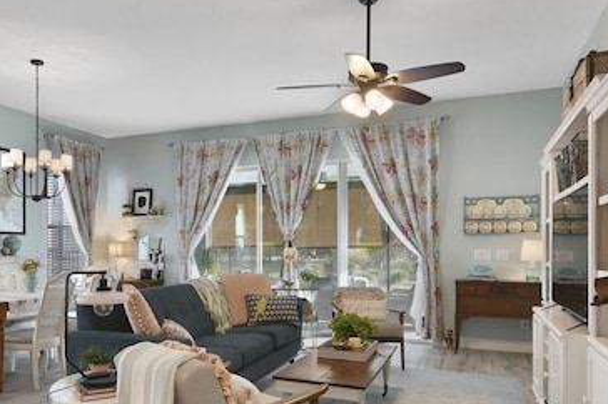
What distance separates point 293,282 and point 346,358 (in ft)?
9.85

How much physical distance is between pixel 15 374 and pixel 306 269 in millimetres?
3886

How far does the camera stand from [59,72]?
5.10 metres

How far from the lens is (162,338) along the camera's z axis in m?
3.41

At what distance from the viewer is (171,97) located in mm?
6079

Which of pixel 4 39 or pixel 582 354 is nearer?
pixel 582 354

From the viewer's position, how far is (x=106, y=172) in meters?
8.07

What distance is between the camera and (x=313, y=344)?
6329mm

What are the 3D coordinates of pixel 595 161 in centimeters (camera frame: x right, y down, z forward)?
(144, -19, 280)

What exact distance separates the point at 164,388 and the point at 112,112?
5.58 meters

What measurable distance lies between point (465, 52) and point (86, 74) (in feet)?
12.1

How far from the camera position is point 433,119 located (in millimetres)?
6559

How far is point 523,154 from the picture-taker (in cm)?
636

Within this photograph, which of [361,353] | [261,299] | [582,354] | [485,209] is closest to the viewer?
[582,354]

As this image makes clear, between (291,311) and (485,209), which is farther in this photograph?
(485,209)

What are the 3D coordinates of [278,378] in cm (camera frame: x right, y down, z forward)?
(-17, 114, 318)

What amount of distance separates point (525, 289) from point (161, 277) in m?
4.89

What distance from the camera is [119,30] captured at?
422 cm

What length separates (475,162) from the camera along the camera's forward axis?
6498 millimetres

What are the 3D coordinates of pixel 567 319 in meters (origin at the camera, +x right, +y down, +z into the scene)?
(1.65, 0.77, 3.42)

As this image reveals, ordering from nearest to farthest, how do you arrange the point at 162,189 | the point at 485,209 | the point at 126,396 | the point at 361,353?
the point at 126,396
the point at 361,353
the point at 485,209
the point at 162,189

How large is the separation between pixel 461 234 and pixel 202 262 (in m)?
3.62

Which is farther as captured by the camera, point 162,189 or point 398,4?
point 162,189
